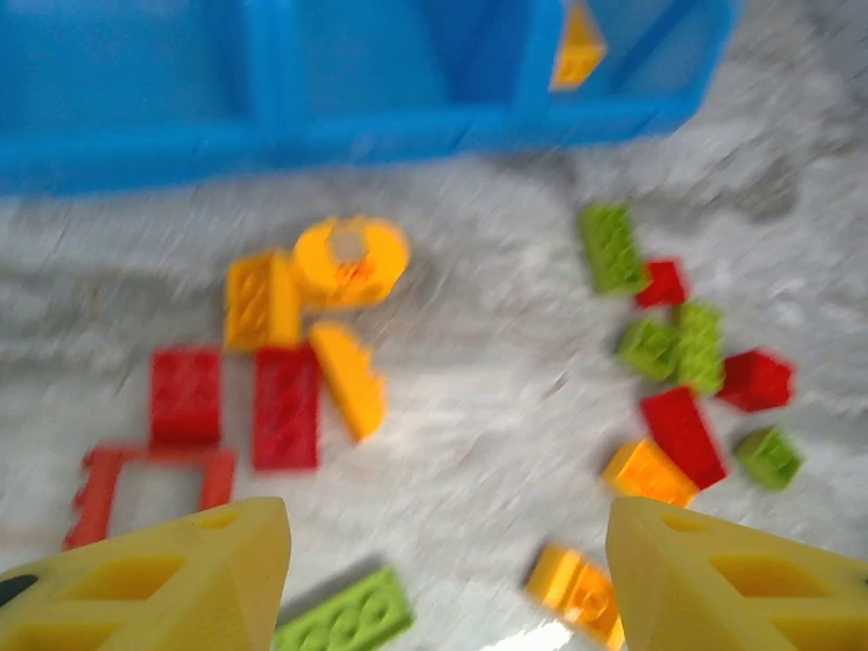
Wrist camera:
**Question:** What's the camera's distance to the lime green flat plastic brick at <346, 617>? Answer in millimeters.
**Answer:** It's about 259 mm away.

**Question:** What's the camera's distance to the long bright blue plastic bin at <136, 149>? Answer in millimeters.
**Answer:** It's about 250 mm away.

**Question:** What's the camera's distance to the orange-yellow sloped plastic brick at <350, 380>? Answer in millimeters.
**Answer:** It's about 271 mm away.

**Question:** What's the camera's distance to the orange-yellow flat plastic brick at <262, 301>? Answer in millimeters.
**Answer:** It's about 274 mm away.

**Question:** From this photo, how wide is the orange-yellow sloped plastic brick at <350, 380>? Answer in millimeters.
**Answer:** I'd say 26 mm.

